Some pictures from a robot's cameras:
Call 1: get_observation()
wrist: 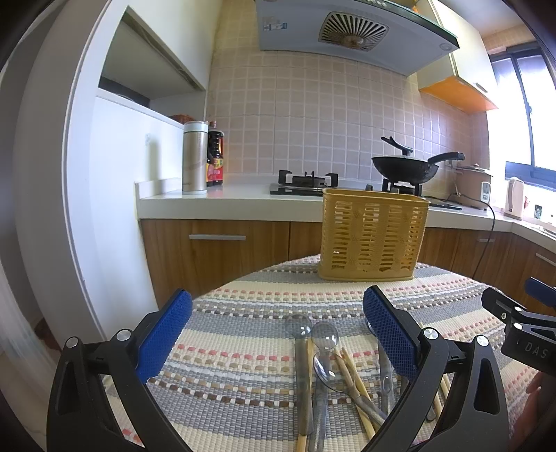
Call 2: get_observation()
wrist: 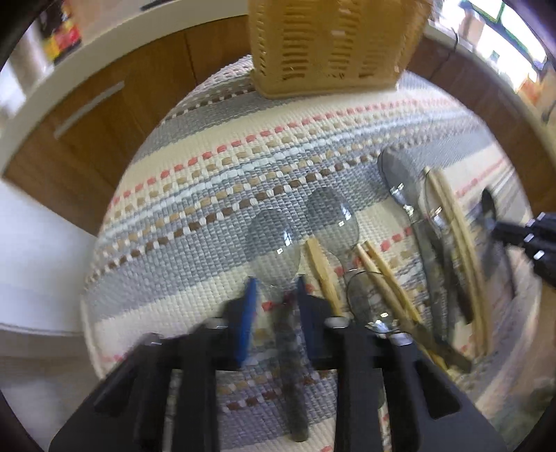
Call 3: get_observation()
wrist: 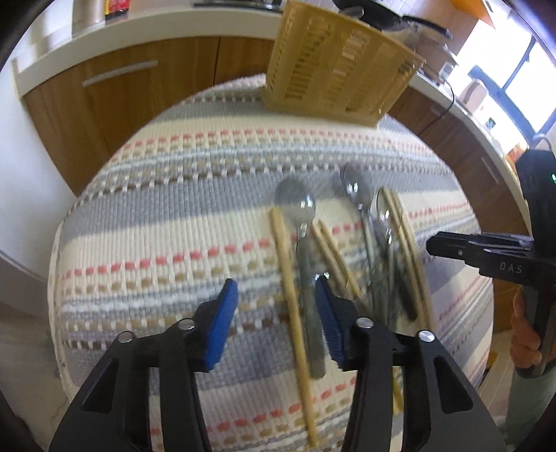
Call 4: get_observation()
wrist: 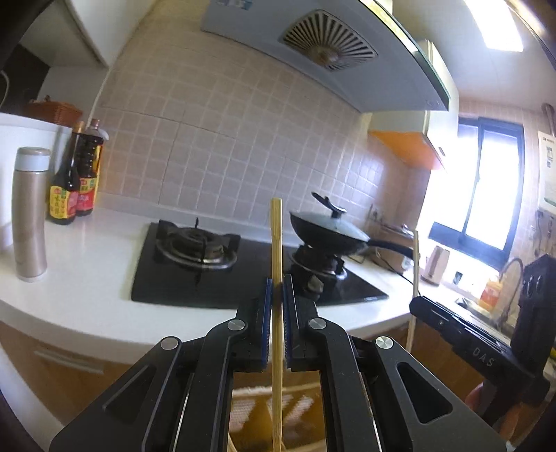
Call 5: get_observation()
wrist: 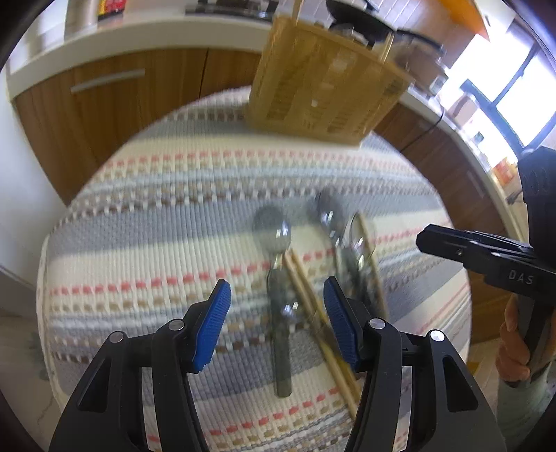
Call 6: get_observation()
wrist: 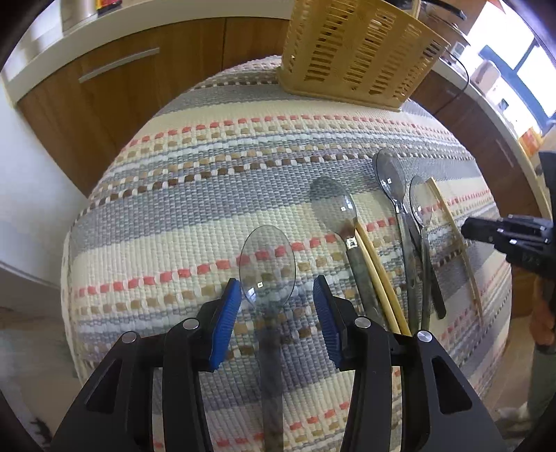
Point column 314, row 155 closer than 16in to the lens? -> Yes.
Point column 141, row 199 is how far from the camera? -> 5.3in.
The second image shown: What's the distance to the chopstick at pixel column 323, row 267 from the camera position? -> 5.3in.
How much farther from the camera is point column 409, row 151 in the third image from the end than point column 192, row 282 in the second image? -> 35.1in.
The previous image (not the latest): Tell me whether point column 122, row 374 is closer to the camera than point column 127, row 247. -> Yes.
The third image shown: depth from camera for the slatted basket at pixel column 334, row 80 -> 7.9in.
